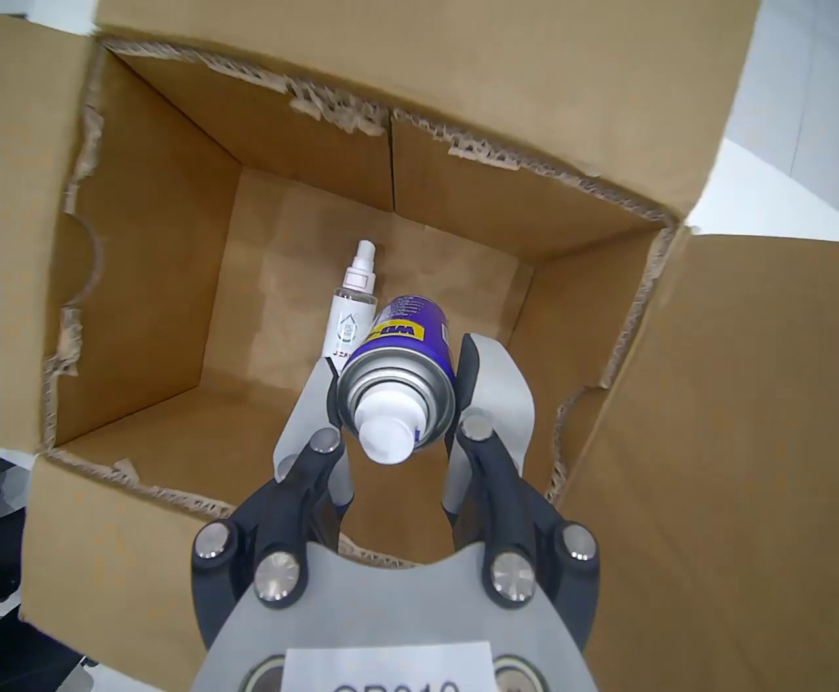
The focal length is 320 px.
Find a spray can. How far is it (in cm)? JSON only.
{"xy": [403, 421], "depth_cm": 9.1}
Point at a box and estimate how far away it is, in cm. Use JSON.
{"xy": [199, 173], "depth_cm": 23.4}
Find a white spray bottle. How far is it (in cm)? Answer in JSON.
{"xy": [354, 301], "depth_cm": 27.1}
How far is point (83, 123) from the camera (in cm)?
14.2
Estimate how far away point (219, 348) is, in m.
0.31
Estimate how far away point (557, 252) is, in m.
0.25
